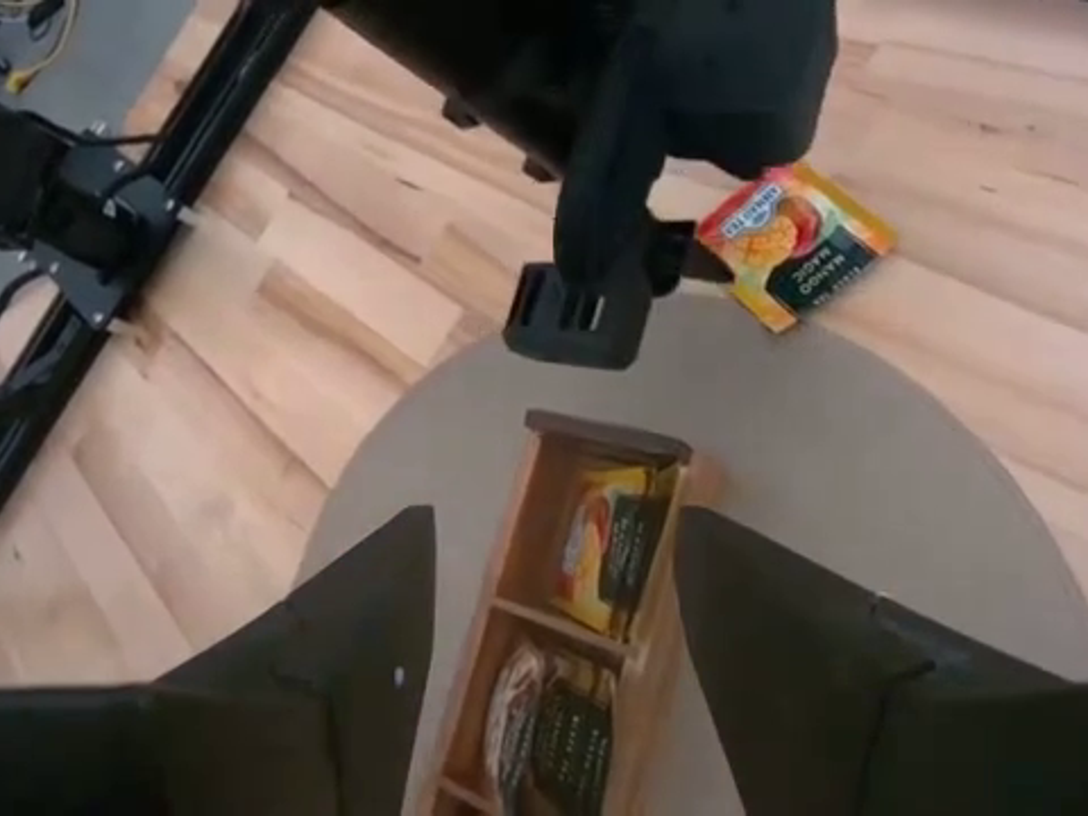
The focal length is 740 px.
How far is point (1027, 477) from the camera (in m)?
0.27
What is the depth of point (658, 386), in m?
0.36
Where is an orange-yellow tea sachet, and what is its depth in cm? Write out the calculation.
Position in the image: (799, 239)
Opposite edges: (735, 281), (846, 195)
Size in pixels = sqrt((846 - 735)^2 + (281 - 195)^2) = 140 px
True size ≈ 6.1 cm
Distance from the camera = focal length * true size / size in pixels = 740 * 6.1 / 140 = 32.2 cm
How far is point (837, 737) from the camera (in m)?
0.07
